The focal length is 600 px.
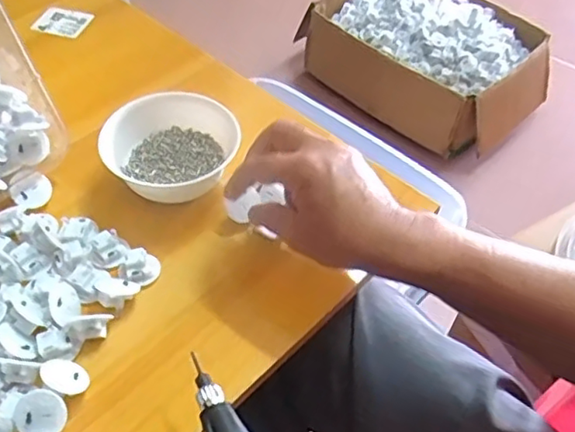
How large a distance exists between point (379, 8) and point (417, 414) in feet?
3.111

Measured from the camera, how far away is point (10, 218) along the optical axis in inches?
18.83

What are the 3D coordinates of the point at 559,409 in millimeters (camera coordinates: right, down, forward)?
(213, 152, 469)

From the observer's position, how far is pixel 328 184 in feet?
1.315

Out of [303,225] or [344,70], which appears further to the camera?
[344,70]

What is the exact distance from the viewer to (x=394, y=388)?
0.479 m

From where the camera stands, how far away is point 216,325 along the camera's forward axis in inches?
17.72

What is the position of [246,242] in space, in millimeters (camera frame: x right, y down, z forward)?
(-35, 22, 503)

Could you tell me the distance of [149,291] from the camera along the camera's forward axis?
461 millimetres

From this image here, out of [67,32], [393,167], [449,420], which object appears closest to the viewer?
[449,420]

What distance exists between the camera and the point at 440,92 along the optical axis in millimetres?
1116

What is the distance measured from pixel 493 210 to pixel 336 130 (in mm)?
451

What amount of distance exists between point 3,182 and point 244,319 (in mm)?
227

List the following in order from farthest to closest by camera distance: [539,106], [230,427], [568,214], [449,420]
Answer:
[539,106], [568,214], [449,420], [230,427]

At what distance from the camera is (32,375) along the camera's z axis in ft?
1.315

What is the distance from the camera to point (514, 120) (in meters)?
1.231

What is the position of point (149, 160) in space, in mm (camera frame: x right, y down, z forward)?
(-124, -50, 537)

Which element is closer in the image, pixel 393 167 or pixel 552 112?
pixel 393 167

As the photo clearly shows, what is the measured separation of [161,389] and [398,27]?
96.6 cm

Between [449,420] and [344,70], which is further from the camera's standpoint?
[344,70]

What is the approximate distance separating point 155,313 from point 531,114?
3.317 feet

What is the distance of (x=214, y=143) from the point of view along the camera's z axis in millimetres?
541

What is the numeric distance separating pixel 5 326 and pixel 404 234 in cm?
28.6
